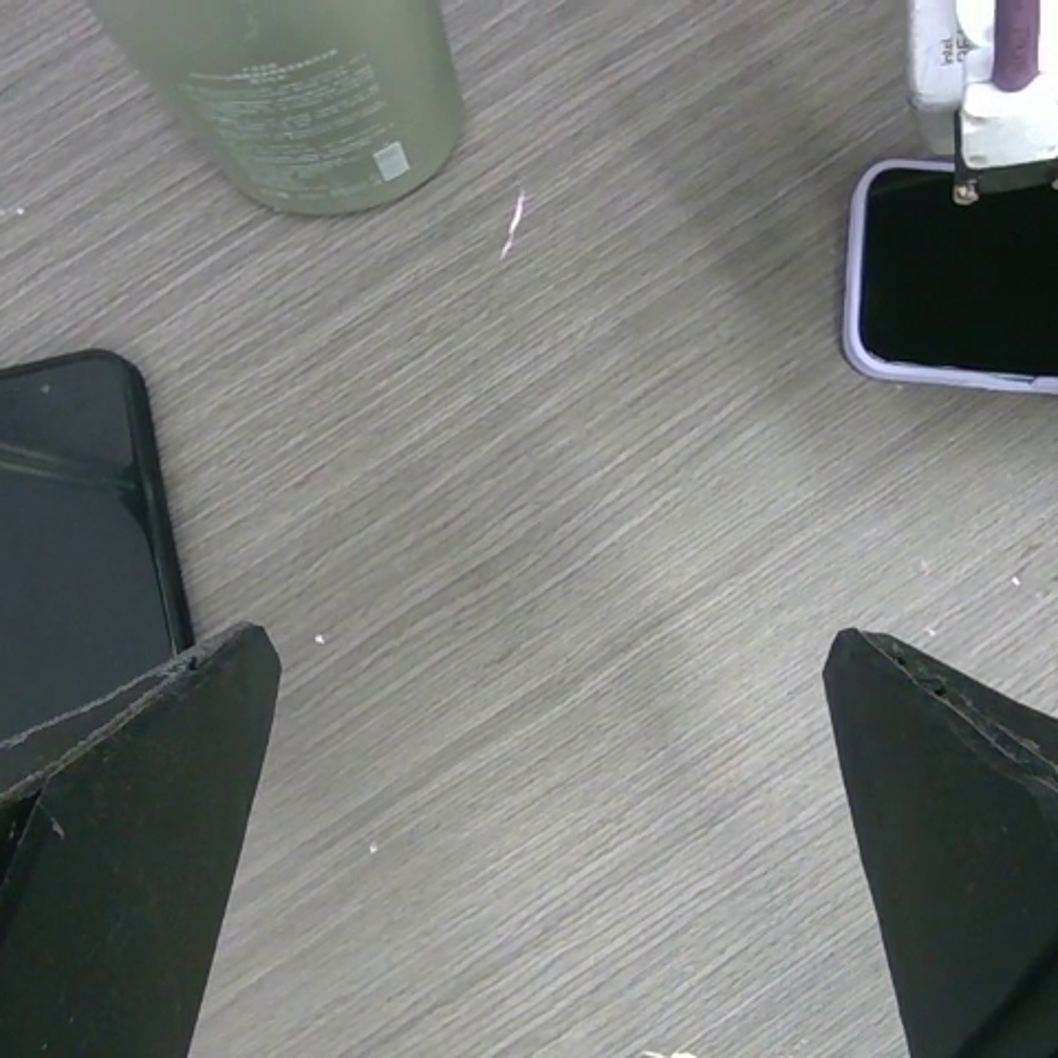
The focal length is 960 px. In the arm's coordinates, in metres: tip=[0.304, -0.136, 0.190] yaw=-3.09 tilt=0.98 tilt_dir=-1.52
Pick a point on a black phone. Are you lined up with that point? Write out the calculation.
Black phone: at (56, 538)
Going straight down, the gripper lands at: (576, 640)
Offset right in the picture ≈ -0.174 m
Offset up in the picture ≈ 0.034 m
Picture right, in the arm's axes = (cos(yaw), sin(yaw)) = (cos(-3.09), sin(-3.09)) = (-0.999, -0.052)
Picture up, in the arm's axes = (-sin(yaw), cos(yaw)) = (0.052, -0.999)
Move = offset right × picture right + offset up × picture up = -0.174 × (-0.999, -0.052) + 0.034 × (0.052, -0.999) = (0.176, -0.025) m
New position = tip + move = (0.304, -0.136) + (0.176, -0.025) = (0.480, -0.161) m
Length of the move = √(0.176² + (-0.025)²) = 0.178 m
Lined up (within 0.02 m)? 0.178 ≥ 0.02, so no
